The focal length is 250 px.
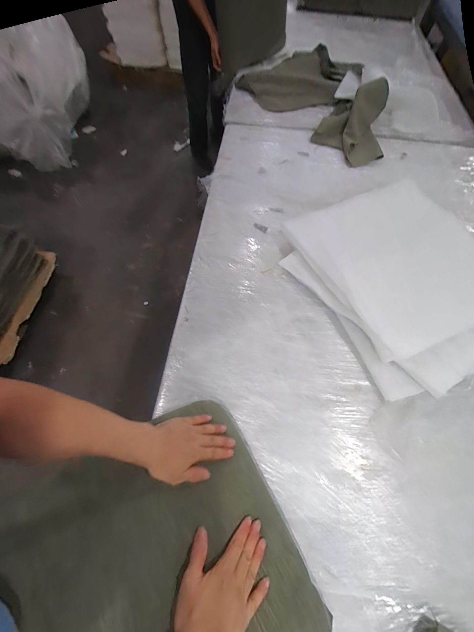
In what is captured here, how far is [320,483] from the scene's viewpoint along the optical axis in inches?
21.30

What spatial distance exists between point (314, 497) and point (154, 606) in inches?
13.12

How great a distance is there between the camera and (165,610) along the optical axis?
369 millimetres

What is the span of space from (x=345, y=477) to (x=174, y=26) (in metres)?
2.082

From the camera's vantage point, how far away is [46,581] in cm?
35.3

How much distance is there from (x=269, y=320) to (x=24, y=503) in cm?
60.6

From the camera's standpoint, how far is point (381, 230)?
69.0cm

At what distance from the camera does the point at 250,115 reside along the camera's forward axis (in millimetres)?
1002

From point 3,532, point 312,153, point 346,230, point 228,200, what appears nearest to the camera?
point 3,532

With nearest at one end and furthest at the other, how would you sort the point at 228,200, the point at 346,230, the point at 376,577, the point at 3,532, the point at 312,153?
the point at 3,532
the point at 376,577
the point at 346,230
the point at 228,200
the point at 312,153

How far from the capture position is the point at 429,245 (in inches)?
26.72

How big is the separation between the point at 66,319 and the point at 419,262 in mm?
1656

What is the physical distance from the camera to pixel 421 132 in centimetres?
103.0

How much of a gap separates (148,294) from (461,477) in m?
1.530

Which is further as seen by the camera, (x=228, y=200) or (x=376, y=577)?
(x=228, y=200)

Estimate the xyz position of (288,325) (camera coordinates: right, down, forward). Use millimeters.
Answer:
(146, 27, 699)

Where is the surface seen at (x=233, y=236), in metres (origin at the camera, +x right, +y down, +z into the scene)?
(-0.012, -0.270, 0.840)

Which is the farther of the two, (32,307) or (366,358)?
(32,307)

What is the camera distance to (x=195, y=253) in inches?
31.85

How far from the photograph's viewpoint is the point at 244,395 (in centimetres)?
62.1

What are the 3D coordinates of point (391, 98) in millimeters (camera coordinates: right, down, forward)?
(651, -914, 1040)

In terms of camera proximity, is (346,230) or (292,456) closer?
(292,456)

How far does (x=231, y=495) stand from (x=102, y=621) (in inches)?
9.28
